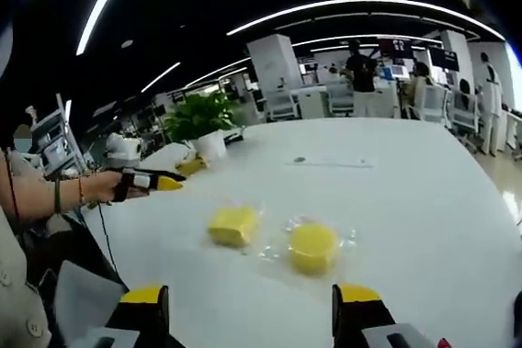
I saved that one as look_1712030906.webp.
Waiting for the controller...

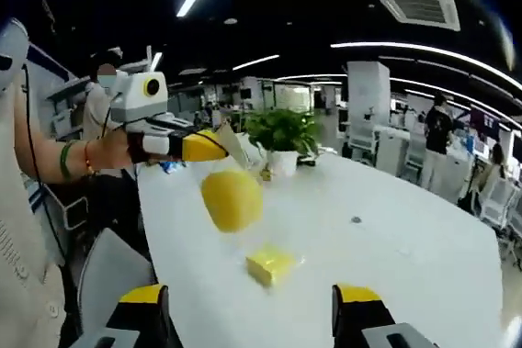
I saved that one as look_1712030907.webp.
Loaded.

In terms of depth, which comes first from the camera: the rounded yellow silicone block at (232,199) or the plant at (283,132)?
the rounded yellow silicone block
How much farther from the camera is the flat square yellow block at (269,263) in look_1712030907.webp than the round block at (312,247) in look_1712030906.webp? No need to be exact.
12 cm
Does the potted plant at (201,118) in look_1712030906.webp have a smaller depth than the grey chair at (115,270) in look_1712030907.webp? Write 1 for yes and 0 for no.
0
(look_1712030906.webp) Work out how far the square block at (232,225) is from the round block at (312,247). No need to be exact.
about 16 cm
